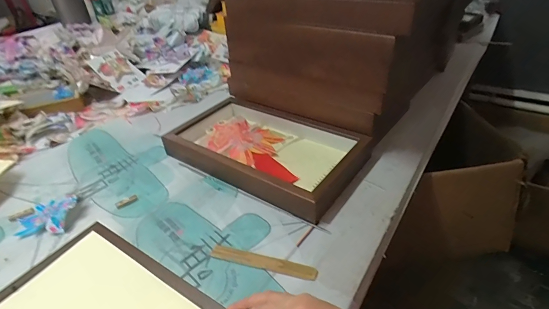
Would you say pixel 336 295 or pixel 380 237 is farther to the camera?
pixel 380 237

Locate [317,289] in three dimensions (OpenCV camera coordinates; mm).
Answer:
(53, 168, 415)

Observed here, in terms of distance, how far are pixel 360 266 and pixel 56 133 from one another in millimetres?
732

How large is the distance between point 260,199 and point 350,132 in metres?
0.206

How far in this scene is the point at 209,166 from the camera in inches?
23.66

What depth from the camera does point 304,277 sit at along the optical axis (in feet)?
1.391

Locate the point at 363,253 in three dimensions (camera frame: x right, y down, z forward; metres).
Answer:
(0.123, 0.136, 0.456)

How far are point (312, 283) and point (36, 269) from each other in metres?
0.347

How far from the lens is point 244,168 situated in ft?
1.814

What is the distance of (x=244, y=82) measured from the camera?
2.417 feet

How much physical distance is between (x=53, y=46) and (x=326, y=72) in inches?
40.66

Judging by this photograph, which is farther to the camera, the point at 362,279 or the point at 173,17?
the point at 173,17

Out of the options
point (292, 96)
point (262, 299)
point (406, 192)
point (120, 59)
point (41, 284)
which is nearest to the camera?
point (262, 299)

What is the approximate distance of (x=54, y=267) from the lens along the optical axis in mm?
415

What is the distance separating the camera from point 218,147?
656mm

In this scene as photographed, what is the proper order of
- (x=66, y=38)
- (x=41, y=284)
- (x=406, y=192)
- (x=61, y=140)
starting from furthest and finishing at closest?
(x=66, y=38), (x=61, y=140), (x=406, y=192), (x=41, y=284)

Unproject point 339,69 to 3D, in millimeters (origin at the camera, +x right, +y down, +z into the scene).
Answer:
(107, -141, 549)

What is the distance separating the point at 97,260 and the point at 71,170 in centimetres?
30.3

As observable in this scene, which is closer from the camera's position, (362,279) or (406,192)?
(362,279)

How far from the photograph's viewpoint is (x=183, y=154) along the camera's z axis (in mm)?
627

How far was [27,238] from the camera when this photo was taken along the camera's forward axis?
51.3cm

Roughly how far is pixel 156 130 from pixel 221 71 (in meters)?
0.333

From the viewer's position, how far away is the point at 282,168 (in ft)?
1.959
